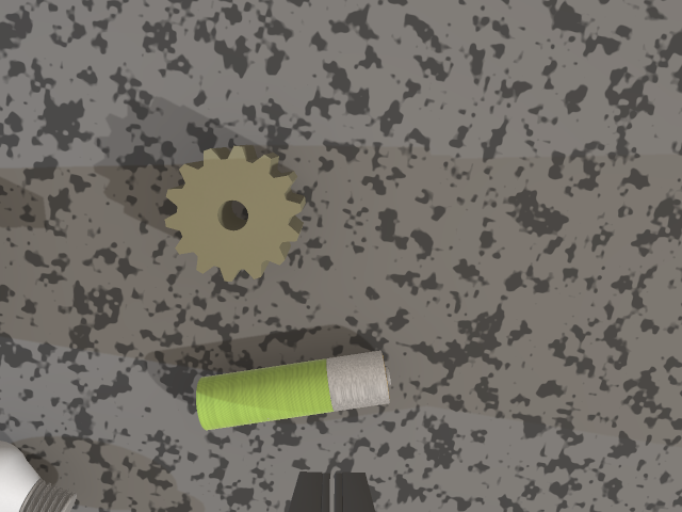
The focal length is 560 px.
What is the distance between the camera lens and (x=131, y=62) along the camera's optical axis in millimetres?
184

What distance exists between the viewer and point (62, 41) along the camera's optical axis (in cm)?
18.3

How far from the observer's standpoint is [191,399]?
20.9 cm

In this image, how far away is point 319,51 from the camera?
184 mm

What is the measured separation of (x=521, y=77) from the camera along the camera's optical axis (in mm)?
186

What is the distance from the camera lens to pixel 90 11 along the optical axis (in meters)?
0.181

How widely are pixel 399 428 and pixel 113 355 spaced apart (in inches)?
4.27

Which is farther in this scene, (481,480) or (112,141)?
(481,480)

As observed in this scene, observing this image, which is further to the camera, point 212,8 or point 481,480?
point 481,480

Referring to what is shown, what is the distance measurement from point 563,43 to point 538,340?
0.102 meters

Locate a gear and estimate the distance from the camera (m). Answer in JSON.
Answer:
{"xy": [218, 220], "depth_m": 0.172}

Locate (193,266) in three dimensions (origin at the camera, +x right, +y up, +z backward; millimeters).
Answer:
(-52, -4, -198)

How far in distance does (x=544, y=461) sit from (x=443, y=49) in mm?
155

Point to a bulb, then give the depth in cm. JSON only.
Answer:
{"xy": [28, 486], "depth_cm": 19.7}

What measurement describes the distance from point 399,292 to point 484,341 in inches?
1.43

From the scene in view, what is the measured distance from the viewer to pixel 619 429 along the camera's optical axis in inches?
8.35

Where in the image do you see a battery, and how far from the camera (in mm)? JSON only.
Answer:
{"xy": [292, 390], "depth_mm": 189}

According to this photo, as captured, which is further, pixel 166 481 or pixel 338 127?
pixel 166 481

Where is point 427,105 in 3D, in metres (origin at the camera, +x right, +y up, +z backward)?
(0.029, 0.050, -0.187)

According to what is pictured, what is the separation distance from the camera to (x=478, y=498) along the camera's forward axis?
0.218 metres
